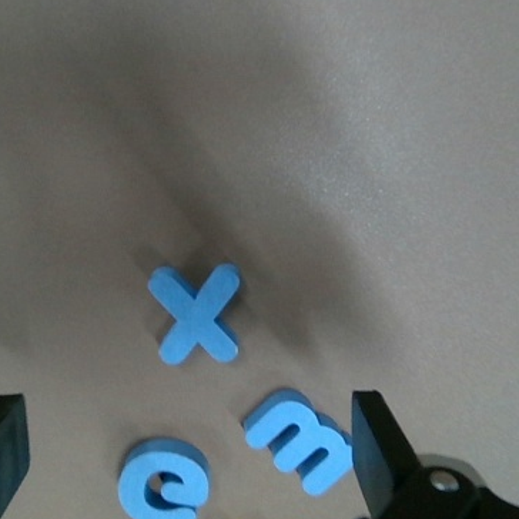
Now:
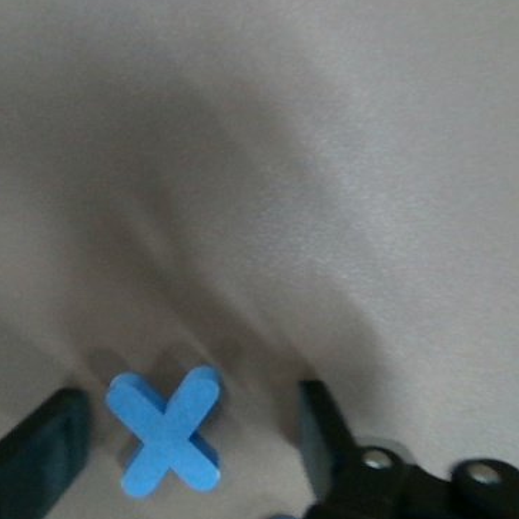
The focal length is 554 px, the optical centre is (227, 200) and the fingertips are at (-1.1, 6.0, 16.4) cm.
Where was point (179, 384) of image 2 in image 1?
[207, 277]
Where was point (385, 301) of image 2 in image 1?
[380, 216]
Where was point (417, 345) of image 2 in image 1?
[405, 254]
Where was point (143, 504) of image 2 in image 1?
[176, 371]
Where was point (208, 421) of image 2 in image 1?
[229, 307]
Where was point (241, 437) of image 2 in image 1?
[256, 321]
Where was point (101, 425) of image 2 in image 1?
[143, 308]
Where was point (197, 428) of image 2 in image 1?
[220, 312]
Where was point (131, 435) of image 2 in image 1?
[168, 315]
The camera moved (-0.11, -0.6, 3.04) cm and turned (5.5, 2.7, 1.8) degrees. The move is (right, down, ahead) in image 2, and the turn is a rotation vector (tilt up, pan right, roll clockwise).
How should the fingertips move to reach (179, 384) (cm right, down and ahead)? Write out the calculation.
In image 1: (207, 277)
Lens distortion: small
Corrected for the turn = (207, 277) rotated by (-5.5, -2.7, -1.8) degrees = (184, 333)
Parallax in y = 333 - 384 = -51 px
Pixels from centre = 333 - 200 = 133 px
Depth = (focal length * move down - pixels from centre * move ahead) / parallax = (554 * (-0.6) - 133 * 3.04) / (-51) = (-332.4 - 404.32) / (-51) = -736.72 / (-51) = 14.4 cm
Right of the camera = (x - centre x) * depth / focal length = (179 - 227) * 14.4 / 554 = -1.2 cm
Down from the camera = (y - centre y) * depth / focal length = (384 - 200) * 14.4 / 554 = 4.8 cm
Offset = (right, down, depth) - fingertips = (-1.2, 4.8, 14.4) - (-1.1, 6.0, 16.4) = (-0.1, -1.2, -2.0) cm
If I closed now, would that point be between the fingertips? maybe
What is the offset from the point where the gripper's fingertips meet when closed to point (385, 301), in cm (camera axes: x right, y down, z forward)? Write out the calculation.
In image 1: (380, 216)
Lens distortion: small
Corrected for the turn = (380, 216) rotated by (-5.5, -2.7, -1.8) degrees = (354, 265)
Parallax in y = 265 - 301 = -36 px
Pixels from centre = 265 - 200 = 65 px
Depth = (focal length * move down - pixels from centre * move ahead) / parallax = (554 * (-0.6) - 65 * 3.04) / (-36) = (-332.4 - 197.6) / (-36) = -530 / (-36) = 14.7 cm
Right of the camera = (x - centre x) * depth / focal length = (385 - 227) * 14.7 / 554 = 4.2 cm
Down from the camera = (y - centre y) * depth / focal length = (301 - 200) * 14.7 / 554 = 2.7 cm
Offset = (right, down, depth) - fingertips = (4.2, 2.7, 14.7) - (-1.1, 6.0, 16.4) = (5.3, -3.3, -1.7) cm
If I closed now, would that point be between the fingertips? no
